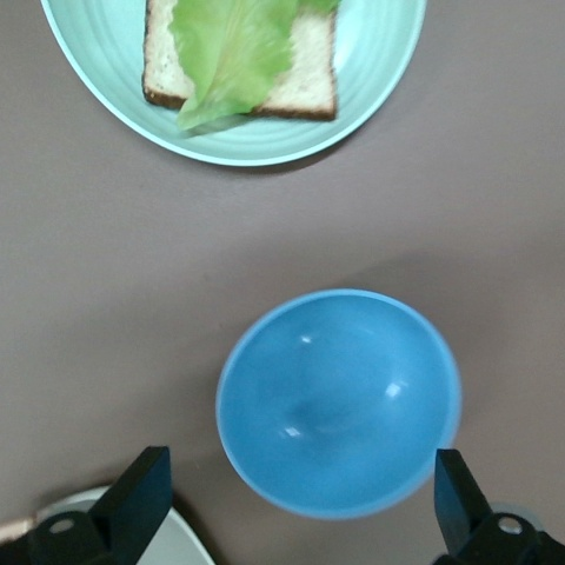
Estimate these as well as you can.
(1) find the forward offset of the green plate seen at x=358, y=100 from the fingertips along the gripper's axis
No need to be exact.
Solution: approx. 11 cm
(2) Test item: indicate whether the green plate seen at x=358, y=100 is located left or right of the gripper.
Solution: right
